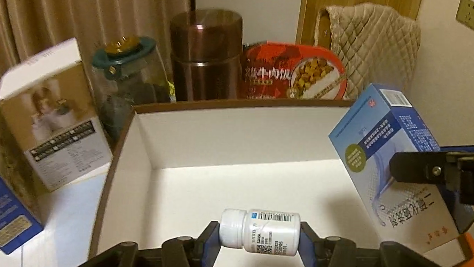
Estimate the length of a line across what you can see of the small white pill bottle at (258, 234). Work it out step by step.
Physical span ~ 2.5 cm
Edge pixels: (257, 253), (261, 209)
Span in the image = sqrt((261 - 257)**2 + (253 - 209)**2) = 44 px
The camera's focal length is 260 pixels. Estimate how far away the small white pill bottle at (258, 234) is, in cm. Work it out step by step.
Depth = focal length * physical span / span in the image = 260 * 2.5 / 44 = 14.8 cm
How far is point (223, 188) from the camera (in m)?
0.361
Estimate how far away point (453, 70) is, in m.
0.623
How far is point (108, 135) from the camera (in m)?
0.363
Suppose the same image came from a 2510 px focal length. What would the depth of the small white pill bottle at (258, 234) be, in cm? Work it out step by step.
Depth = focal length * physical span / span in the image = 2510 * 2.5 / 44 = 142.6 cm
